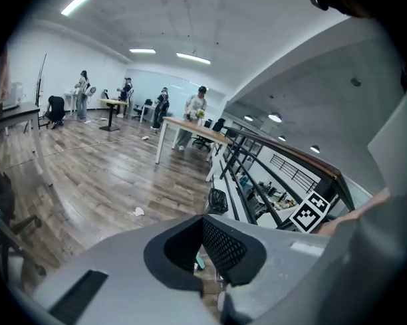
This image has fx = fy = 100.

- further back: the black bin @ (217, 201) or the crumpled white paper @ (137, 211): The black bin
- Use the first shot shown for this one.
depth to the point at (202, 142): 3.63 m
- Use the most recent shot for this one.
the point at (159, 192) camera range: 1.11 m
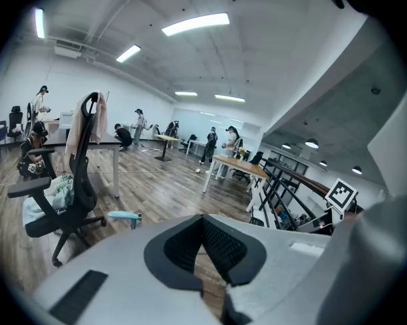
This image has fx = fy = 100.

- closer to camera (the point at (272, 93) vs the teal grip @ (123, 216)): The teal grip @ (123, 216)
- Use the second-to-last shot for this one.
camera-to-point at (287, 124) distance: 5.22 m
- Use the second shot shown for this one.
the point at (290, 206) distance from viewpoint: 5.29 m
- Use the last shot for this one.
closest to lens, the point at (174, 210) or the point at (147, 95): The point at (174, 210)
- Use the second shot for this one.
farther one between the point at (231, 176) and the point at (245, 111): The point at (245, 111)
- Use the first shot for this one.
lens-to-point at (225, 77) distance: 3.55 m
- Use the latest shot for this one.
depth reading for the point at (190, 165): 3.50 m
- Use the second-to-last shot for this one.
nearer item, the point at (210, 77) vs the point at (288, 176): The point at (210, 77)
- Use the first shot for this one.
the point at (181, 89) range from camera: 3.92 m
